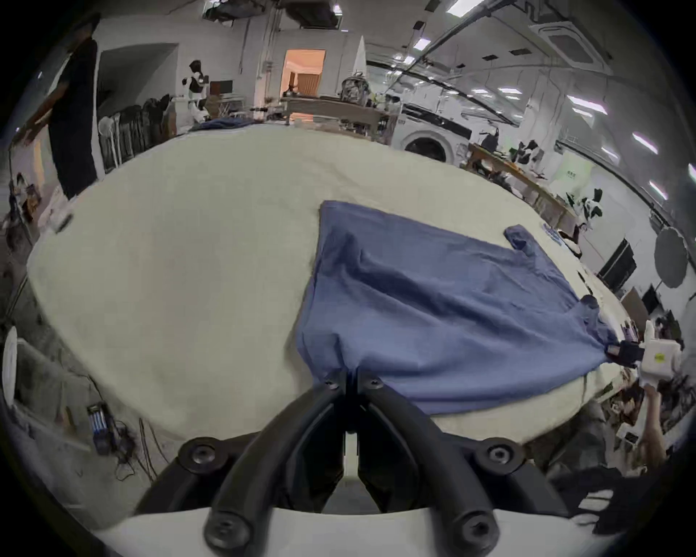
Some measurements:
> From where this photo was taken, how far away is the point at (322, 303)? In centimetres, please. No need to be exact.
19 centimetres
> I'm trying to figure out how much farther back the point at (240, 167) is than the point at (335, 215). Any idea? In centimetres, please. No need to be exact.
7 centimetres
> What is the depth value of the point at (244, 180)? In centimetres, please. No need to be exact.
33 centimetres
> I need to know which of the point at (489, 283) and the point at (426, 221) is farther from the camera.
The point at (426, 221)
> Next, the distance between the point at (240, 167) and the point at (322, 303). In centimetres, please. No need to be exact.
38 centimetres
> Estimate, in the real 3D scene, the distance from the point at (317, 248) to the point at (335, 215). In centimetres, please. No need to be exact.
7 centimetres
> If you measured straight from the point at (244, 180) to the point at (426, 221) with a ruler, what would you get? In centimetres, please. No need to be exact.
35 centimetres
